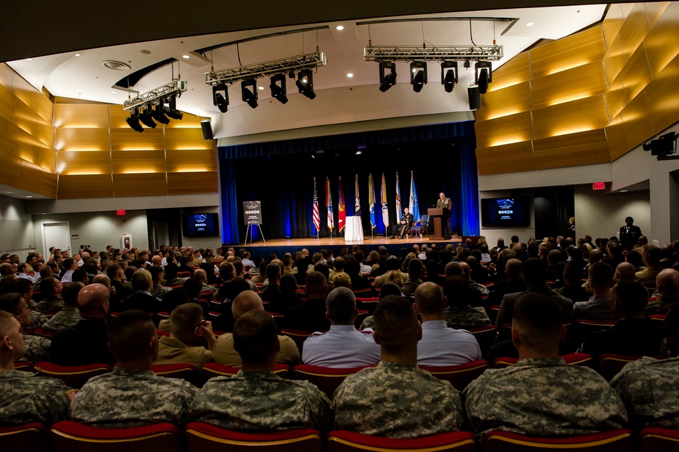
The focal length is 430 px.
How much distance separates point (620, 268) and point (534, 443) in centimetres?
295

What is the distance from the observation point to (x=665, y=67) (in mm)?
6316

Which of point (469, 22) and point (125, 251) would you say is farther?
point (125, 251)

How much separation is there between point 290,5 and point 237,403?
2700 mm

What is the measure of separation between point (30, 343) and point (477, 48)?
9030 millimetres

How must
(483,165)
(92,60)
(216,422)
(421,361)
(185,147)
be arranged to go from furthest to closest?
1. (185,147)
2. (483,165)
3. (92,60)
4. (421,361)
5. (216,422)

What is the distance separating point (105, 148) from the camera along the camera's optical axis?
48.6 ft

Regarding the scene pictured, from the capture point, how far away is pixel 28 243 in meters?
14.5

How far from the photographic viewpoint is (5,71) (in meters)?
10.8

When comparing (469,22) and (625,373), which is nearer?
(625,373)

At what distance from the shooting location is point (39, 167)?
515 inches

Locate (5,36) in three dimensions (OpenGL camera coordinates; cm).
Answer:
(-259, 147, -333)

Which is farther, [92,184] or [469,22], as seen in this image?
[92,184]

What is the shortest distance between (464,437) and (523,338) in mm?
526

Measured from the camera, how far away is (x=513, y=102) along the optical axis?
39.5 ft

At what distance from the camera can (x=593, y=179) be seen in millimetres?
10953

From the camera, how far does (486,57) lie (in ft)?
29.5

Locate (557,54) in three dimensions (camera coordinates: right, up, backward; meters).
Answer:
(5.62, 4.42, -11.09)

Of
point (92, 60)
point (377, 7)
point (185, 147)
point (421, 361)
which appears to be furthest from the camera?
point (185, 147)

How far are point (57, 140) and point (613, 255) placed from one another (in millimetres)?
16036

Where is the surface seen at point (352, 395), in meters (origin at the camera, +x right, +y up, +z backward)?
(0.05, -0.65, -1.65)

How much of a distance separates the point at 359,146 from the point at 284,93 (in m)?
6.06

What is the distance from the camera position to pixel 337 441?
142 cm
